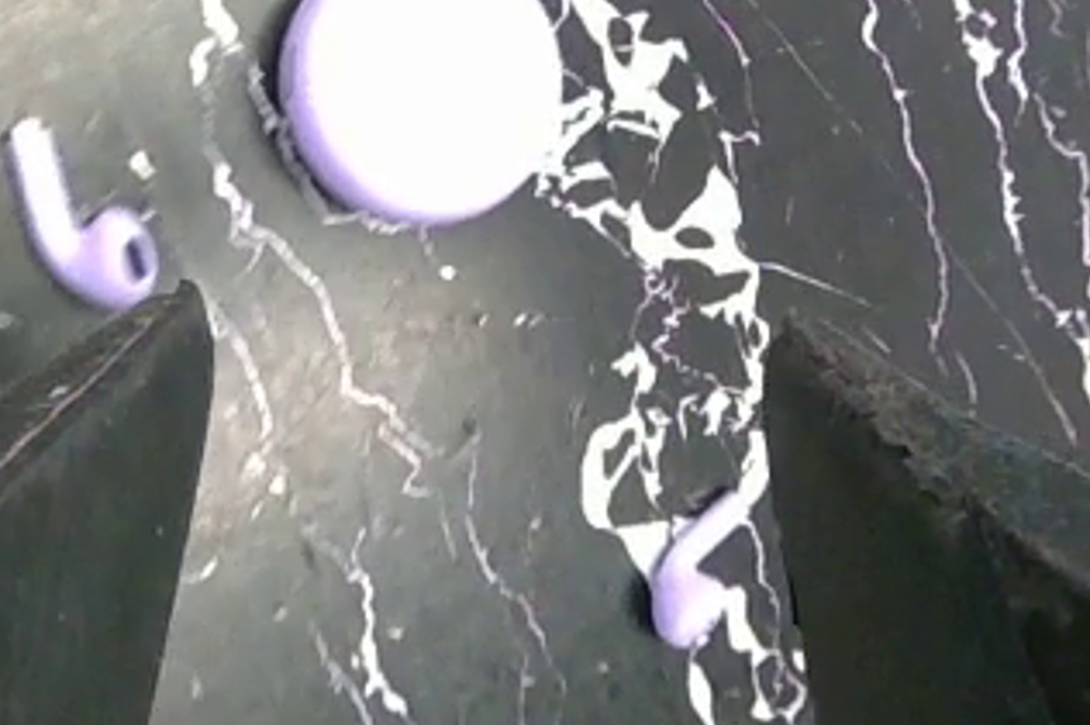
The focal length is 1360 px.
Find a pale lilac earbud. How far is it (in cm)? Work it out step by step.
Position in the image: (684, 595)
Edge pixels: (676, 647), (710, 506)
Span in pixels = sqrt((710 - 676)**2 + (647 - 506)**2) = 145 px
Actual span ~ 2.8 cm
Depth = focal length * actual span / span in pixels = 1360 * 2.8 / 145 = 26.3 cm
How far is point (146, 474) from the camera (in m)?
0.125
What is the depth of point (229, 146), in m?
0.227
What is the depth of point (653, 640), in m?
0.268
